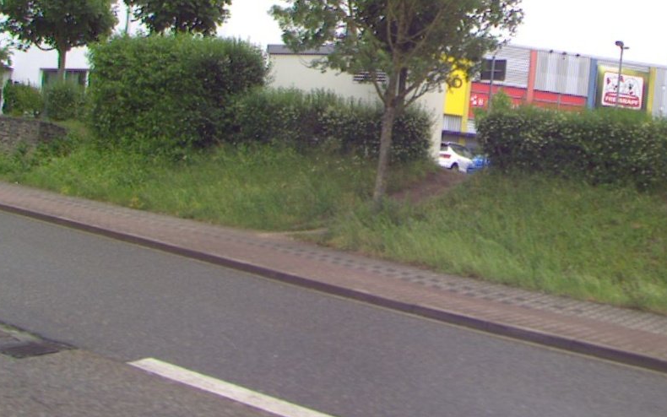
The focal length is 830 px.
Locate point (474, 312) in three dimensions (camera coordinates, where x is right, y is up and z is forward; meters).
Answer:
(1.67, -1.18, 9.67)

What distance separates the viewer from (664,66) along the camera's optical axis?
234 ft

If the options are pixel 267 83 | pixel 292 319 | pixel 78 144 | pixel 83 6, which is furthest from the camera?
pixel 83 6

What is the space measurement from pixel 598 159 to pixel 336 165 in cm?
589

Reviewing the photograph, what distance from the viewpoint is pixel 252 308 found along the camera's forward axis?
30.1 feet

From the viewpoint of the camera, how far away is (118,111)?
70.8 ft

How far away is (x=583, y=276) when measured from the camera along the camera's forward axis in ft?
41.4

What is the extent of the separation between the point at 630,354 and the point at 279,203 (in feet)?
33.2

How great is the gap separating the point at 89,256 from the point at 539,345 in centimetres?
641

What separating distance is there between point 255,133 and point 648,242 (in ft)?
32.8

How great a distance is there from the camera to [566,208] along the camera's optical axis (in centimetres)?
1485

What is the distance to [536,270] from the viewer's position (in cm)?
1310

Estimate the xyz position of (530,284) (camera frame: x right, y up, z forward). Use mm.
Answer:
(2911, -1073, 12060)

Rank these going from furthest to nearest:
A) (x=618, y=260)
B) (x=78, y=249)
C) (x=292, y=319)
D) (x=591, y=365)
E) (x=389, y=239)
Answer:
(x=389, y=239) → (x=618, y=260) → (x=78, y=249) → (x=292, y=319) → (x=591, y=365)

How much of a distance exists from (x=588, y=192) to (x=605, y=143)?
0.91 meters

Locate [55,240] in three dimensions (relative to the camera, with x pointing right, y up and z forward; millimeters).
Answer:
(-4189, -459, 13154)

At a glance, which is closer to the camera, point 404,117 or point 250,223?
point 250,223

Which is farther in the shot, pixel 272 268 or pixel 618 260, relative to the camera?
pixel 618 260

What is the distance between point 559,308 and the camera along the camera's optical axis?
1062 centimetres

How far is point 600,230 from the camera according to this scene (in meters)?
14.0

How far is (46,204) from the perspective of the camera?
17449 millimetres

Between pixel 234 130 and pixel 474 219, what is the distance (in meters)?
7.90
